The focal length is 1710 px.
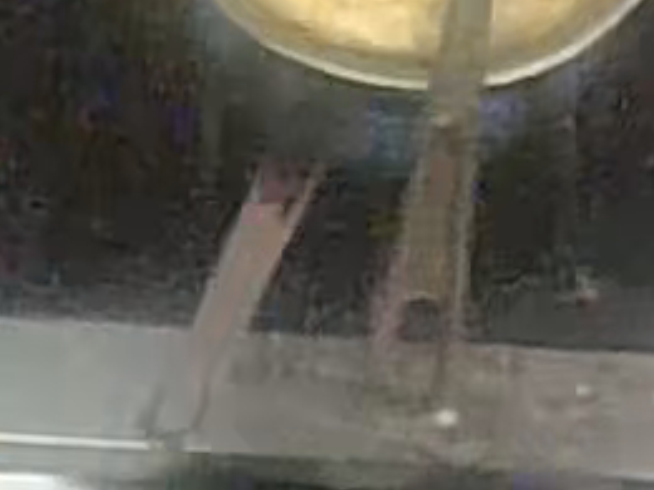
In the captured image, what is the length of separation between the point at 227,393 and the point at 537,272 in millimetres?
139

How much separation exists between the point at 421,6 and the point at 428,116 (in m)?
0.08

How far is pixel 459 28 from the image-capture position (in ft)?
2.18

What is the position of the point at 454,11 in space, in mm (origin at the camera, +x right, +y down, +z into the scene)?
(50, -91, 666)

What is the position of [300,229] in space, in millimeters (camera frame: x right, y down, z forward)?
(-9, -6, 631)

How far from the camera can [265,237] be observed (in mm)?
632

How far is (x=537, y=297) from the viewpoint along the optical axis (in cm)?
67.0

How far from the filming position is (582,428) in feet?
2.15

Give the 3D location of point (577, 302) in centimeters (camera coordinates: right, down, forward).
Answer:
(9.9, 2.3, 67.1)

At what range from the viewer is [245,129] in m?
0.65

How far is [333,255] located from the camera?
24.86 inches

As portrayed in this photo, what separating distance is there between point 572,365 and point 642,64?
129mm

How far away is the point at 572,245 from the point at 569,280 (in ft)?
0.05

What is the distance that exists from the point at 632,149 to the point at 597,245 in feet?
0.14

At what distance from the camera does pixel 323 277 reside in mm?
630

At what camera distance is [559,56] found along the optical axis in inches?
26.13

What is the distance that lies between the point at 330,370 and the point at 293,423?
0.02 m

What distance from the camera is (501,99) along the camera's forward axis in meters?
0.68
